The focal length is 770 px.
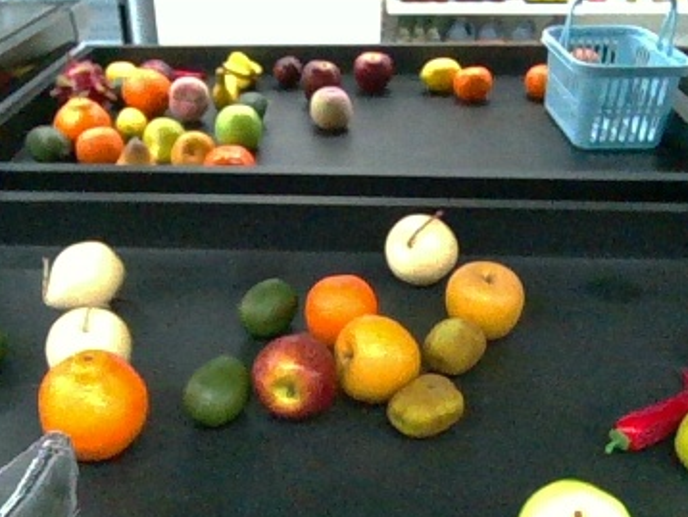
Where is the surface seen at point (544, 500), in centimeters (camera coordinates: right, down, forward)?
(14.8, 17.9, 56.1)

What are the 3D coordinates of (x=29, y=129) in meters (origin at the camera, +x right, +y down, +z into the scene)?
(-0.569, -0.233, 1.371)

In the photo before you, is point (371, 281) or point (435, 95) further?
point (435, 95)

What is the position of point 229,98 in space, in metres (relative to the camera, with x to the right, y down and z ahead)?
(-0.227, -0.315, 1.521)

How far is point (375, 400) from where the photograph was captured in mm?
729

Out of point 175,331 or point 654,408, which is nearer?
point 654,408

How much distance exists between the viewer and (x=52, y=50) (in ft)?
5.468

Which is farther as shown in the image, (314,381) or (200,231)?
(200,231)

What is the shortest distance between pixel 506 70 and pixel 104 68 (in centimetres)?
89.7

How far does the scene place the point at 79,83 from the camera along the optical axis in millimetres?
1434

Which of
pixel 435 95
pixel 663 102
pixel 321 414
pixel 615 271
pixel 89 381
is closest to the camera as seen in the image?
pixel 89 381

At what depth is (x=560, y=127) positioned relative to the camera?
1.453 m

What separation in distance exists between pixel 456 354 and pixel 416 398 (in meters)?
0.096

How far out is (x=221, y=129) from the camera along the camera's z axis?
131.8 cm

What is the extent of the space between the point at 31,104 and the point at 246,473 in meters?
0.995

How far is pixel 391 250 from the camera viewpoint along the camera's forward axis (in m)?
0.933

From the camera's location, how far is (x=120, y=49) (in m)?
1.735

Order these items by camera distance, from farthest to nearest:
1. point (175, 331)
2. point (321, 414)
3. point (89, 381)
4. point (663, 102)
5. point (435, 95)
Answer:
point (435, 95) > point (663, 102) > point (175, 331) > point (321, 414) > point (89, 381)

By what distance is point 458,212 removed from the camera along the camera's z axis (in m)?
0.987

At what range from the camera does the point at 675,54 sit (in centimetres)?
138.0

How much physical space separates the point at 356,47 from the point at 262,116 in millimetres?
401

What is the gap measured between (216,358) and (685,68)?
0.974 m

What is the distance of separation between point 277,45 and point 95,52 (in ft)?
1.351
